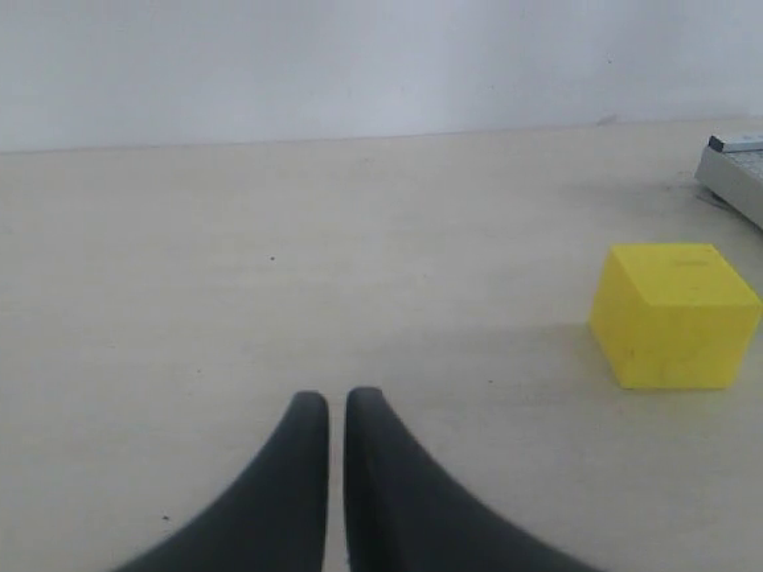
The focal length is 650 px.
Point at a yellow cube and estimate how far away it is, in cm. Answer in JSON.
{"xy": [677, 319], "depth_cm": 34.5}
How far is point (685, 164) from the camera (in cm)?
62.9
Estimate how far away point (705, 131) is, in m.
0.696
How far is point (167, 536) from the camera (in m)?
0.295
